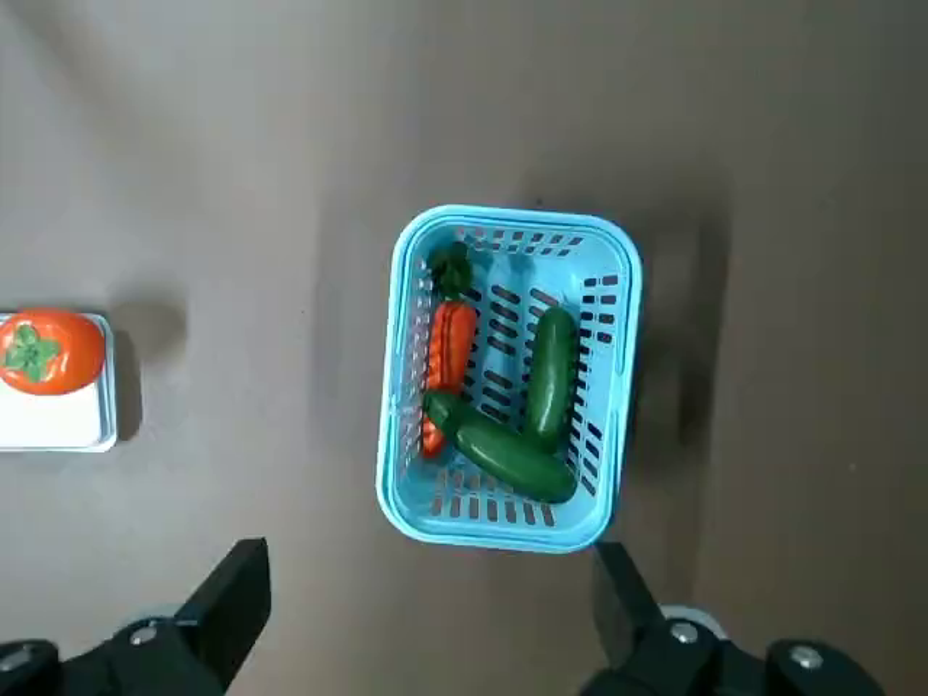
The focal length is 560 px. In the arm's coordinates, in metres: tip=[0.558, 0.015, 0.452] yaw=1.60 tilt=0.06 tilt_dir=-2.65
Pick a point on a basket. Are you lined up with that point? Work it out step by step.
Basket: at (512, 219)
Spot straight below the gripper: (470, 373)
Gap right in the image ≈ 0.038 m
Gap up in the image ≈ 0.138 m
Image right, in the arm's axes = (cos(yaw), sin(yaw)) = (cos(1.60), sin(1.60)) = (-0.029, 1.000)
Image up, in the arm's axes = (-sin(yaw), cos(yaw)) = (-1.000, -0.029)
Move = gap right × image right + gap up × image up = 0.038 × (-0.029, 1.000) + 0.138 × (-1.000, -0.029) = (-0.139, 0.034) m
New position = tip + move = (0.558, 0.015) + (-0.139, 0.034) = (0.419, 0.049) m
Distance to move = √((-0.139)² + 0.034²) = 0.143 m
Lined up (within 0.02 m)? 0.143 ≥ 0.02, so no
